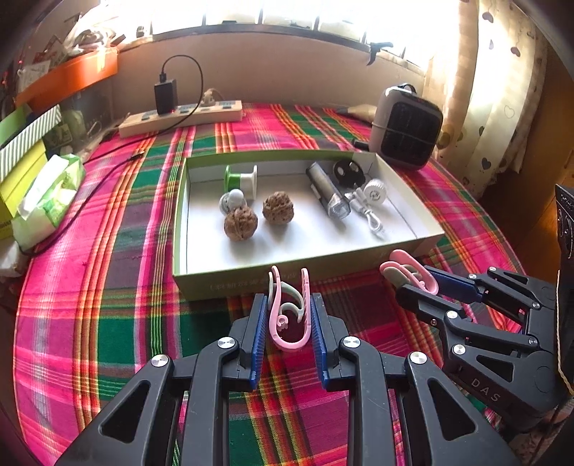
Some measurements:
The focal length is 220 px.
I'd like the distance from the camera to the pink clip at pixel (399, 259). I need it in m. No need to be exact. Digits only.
0.16
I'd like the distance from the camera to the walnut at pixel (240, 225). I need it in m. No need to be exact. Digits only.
0.17
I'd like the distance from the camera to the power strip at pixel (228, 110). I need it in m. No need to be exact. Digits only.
0.34
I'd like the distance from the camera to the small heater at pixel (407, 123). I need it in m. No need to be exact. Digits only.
0.27
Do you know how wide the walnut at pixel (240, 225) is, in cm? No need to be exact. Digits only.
3
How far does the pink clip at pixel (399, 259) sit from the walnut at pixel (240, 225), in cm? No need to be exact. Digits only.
13
